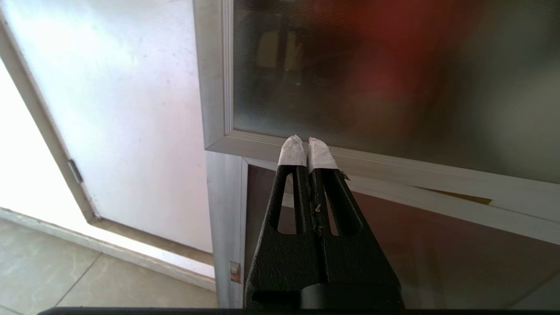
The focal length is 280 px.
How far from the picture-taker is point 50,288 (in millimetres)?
1068

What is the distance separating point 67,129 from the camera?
2.755 feet

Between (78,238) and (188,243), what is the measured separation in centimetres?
52.7

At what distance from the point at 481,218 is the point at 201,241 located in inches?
34.28

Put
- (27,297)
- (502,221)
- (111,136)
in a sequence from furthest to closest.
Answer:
(27,297)
(111,136)
(502,221)

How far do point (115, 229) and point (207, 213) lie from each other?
474mm

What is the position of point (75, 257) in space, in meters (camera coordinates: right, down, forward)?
(-0.854, 0.416, 1.163)

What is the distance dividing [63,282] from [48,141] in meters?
0.59

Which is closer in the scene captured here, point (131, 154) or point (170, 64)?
point (170, 64)

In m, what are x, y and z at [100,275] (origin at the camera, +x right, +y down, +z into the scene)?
(-0.724, 0.473, 1.123)

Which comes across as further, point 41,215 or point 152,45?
point 41,215

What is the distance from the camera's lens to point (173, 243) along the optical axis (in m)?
1.06

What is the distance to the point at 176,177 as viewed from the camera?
82.8 cm

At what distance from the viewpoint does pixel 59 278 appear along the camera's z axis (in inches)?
43.25

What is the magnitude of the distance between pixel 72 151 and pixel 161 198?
1.044 feet

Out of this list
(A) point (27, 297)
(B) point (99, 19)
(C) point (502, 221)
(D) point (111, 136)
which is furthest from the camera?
(A) point (27, 297)

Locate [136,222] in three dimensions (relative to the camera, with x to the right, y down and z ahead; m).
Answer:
(-0.541, 0.241, 1.055)

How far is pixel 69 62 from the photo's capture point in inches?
26.96

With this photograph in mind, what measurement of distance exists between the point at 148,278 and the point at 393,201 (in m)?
1.11

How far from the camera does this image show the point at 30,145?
0.89 meters

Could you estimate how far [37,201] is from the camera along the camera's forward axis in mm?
1104

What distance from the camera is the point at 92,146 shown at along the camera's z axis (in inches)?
33.55

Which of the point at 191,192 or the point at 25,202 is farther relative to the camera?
the point at 25,202
